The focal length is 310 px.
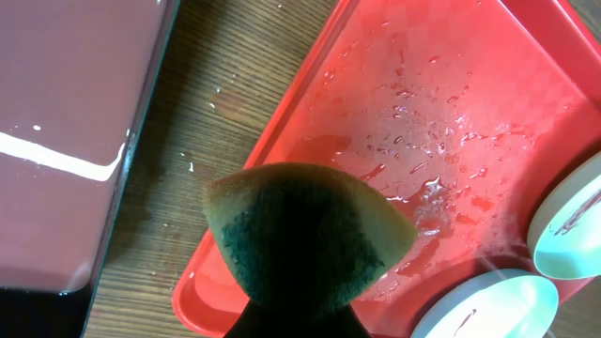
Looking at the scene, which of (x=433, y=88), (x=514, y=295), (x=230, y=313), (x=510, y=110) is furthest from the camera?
(x=514, y=295)

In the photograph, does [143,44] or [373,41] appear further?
[373,41]

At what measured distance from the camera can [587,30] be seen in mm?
174

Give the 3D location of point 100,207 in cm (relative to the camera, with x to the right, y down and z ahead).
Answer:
(-11.4, 2.1, 17.1)

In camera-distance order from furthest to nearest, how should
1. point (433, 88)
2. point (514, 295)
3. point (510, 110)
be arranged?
point (514, 295) → point (510, 110) → point (433, 88)

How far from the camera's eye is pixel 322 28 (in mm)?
154

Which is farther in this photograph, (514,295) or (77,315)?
(514,295)

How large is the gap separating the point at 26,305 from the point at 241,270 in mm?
197

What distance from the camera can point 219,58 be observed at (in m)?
0.15

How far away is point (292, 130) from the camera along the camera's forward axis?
17.5cm

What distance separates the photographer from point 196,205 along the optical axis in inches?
7.41

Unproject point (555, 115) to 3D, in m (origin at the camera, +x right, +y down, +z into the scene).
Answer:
(0.182, -0.039, 0.216)

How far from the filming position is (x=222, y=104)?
16.1cm

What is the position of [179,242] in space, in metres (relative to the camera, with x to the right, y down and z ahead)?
(-0.080, 0.048, 0.200)

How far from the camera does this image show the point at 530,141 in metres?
0.22

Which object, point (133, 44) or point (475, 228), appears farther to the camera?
point (475, 228)

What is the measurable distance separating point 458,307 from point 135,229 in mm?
282

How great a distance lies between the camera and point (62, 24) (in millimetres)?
127

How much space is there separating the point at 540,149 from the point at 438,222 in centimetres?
9.3

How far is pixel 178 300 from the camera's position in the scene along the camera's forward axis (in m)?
0.20

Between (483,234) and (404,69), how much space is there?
0.18 m

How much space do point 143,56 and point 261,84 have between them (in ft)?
0.19

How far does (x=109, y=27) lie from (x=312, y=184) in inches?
4.78
